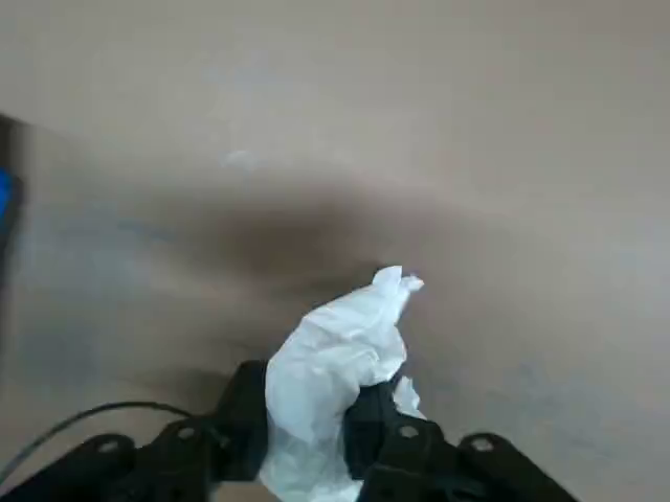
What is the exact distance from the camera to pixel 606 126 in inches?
6.61

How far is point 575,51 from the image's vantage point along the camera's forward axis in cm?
16.2

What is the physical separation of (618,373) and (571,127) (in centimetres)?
11.7

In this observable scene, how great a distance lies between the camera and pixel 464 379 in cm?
18.2

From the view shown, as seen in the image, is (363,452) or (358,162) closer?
(363,452)

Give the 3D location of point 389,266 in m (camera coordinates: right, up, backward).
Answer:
(0.022, -0.005, -0.170)

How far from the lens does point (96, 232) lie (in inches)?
6.21

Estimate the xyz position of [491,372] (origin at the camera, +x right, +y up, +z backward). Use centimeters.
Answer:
(6.9, -5.3, -18.3)

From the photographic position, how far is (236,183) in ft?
0.522

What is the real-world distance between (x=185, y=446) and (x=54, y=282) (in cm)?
10.7

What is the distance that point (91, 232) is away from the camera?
158 mm

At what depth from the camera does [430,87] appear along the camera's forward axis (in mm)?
159

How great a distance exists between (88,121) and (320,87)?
0.089m

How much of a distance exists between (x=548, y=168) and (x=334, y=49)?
0.100m

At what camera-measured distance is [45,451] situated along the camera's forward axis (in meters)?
0.171

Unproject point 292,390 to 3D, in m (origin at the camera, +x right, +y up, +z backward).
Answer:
(-0.013, -0.039, -0.116)

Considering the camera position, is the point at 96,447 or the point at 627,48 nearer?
the point at 96,447

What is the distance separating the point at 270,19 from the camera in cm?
15.0

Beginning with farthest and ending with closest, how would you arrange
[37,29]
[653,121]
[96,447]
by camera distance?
[653,121] > [37,29] > [96,447]

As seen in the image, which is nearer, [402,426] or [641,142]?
[402,426]

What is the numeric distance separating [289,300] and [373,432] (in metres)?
0.074

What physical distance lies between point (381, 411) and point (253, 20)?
0.143m

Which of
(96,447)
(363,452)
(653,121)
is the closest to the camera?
(96,447)
